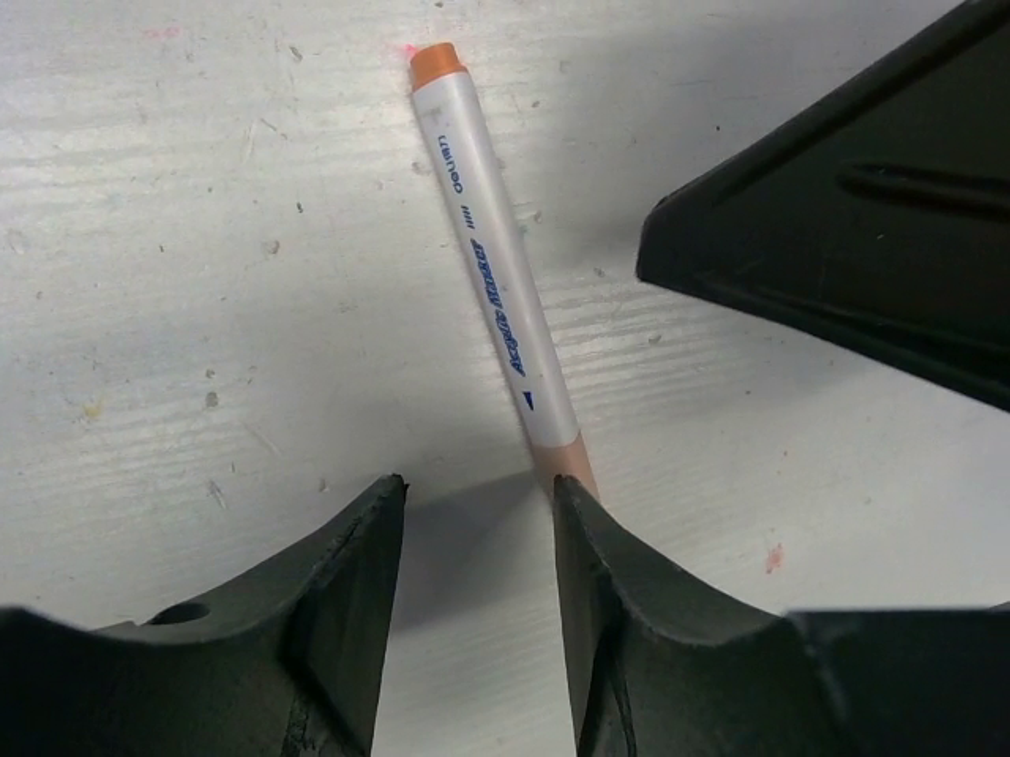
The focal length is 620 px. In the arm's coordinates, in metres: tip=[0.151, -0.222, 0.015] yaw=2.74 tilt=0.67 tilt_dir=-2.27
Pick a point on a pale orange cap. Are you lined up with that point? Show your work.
Pale orange cap: at (565, 461)
Spot straight below the gripper: (475, 473)
Gap right in the image ≈ 0.023 m
Gap up in the image ≈ 0.003 m
Image right, in the arm's axes = (cos(yaw), sin(yaw)) = (cos(2.74), sin(2.74)) = (-0.920, 0.391)
Image up, in the arm's axes = (-sin(yaw), cos(yaw)) = (-0.391, -0.920)
Move = gap right × image right + gap up × image up = 0.023 × (-0.920, 0.391) + 0.003 × (-0.391, -0.920) = (-0.022, 0.006) m
New position = tip + move = (0.151, -0.222) + (-0.022, 0.006) = (0.129, -0.216) m
Length of the move = √((-0.022)² + 0.006²) = 0.023 m
Lined up (within 0.02 m)? 0.023 ≥ 0.02, so no
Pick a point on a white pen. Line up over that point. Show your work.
White pen: at (493, 253)
Spot straight below the gripper: (475, 473)
Gap right in the image ≈ 0.004 m
Gap up in the image ≈ 0.055 m
Image right, in the arm's axes = (cos(yaw), sin(yaw)) = (cos(2.74), sin(2.74)) = (-0.920, 0.391)
Image up, in the arm's axes = (-sin(yaw), cos(yaw)) = (-0.391, -0.920)
Move = gap right × image right + gap up × image up = 0.004 × (-0.920, 0.391) + 0.055 × (-0.391, -0.920) = (-0.025, -0.049) m
New position = tip + move = (0.151, -0.222) + (-0.025, -0.049) = (0.126, -0.271) m
Length of the move = √((-0.025)² + (-0.049)²) = 0.055 m
Already lined up (within 0.02 m)? 0.055 ≥ 0.02, so no
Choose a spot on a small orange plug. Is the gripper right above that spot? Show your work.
Small orange plug: at (437, 63)
Spot straight below the gripper: (475, 473)
Gap right in the image ≈ -0.008 m
Gap up in the image ≈ 0.094 m
Image right, in the arm's axes = (cos(yaw), sin(yaw)) = (cos(2.74), sin(2.74)) = (-0.920, 0.391)
Image up, in the arm's axes = (-sin(yaw), cos(yaw)) = (-0.391, -0.920)
Move = gap right × image right + gap up × image up = -0.008 × (-0.920, 0.391) + 0.094 × (-0.391, -0.920) = (-0.029, -0.090) m
New position = tip + move = (0.151, -0.222) + (-0.029, -0.090) = (0.122, -0.312) m
Length of the move = √((-0.029)² + (-0.090)²) = 0.095 m
Lined up (within 0.02 m)? 0.095 ≥ 0.02, so no
